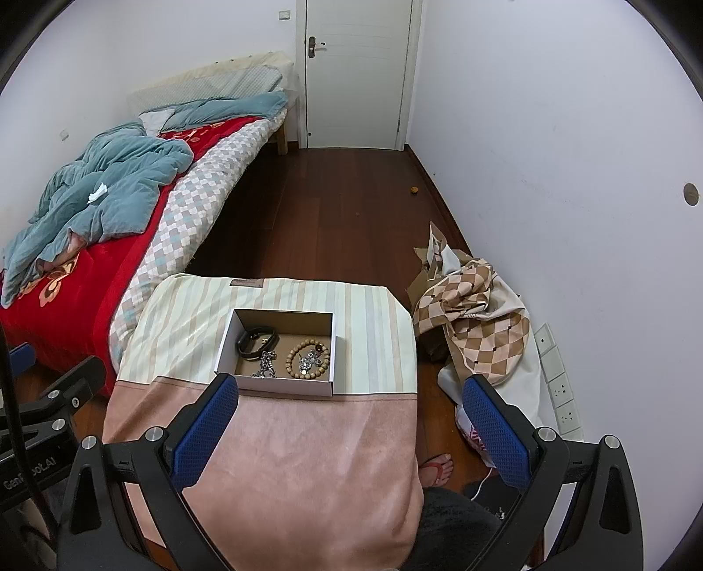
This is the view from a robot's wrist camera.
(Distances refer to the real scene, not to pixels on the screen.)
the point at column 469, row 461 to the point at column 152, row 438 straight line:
923 millimeters
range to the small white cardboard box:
414 millimeters
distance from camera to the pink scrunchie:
no pink scrunchie in view
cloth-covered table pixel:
column 299, row 461
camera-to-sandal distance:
660 millimeters
